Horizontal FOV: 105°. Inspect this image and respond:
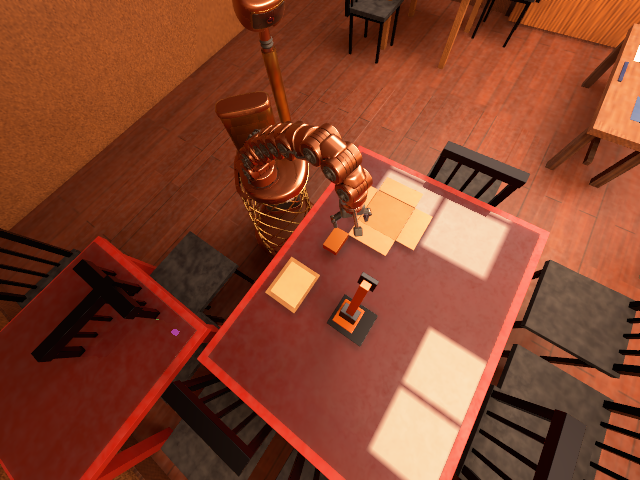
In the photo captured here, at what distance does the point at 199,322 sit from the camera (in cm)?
118.7

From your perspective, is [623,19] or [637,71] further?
[623,19]

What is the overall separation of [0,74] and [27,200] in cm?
107.9

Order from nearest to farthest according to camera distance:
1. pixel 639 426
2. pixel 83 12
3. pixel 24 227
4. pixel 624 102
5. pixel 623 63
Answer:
pixel 639 426 → pixel 624 102 → pixel 623 63 → pixel 83 12 → pixel 24 227

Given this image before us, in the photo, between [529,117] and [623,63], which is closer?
[623,63]

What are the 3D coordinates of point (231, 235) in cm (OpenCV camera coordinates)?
(-78.0, -4.0, 215.7)

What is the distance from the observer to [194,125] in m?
2.694

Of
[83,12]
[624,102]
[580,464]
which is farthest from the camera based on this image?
[83,12]

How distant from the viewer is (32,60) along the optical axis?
1.963 meters

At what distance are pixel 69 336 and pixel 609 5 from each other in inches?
197.60

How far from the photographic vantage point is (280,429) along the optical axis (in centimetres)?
100.2

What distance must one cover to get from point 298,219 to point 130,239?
158.1 centimetres

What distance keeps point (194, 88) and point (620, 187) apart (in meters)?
4.335

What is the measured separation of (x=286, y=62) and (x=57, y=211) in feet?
9.597

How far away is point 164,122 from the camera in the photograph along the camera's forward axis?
274.7 cm

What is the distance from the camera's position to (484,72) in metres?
2.662

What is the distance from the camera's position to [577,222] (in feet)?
6.452

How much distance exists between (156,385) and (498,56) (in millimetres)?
4182

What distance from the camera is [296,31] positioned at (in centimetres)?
319.1

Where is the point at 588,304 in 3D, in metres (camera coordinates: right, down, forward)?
(1.453, 0.349, 1.324)

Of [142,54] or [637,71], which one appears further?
[142,54]

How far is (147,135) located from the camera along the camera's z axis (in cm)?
269.1

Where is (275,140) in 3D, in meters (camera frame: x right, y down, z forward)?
(-0.127, -0.285, 0.700)
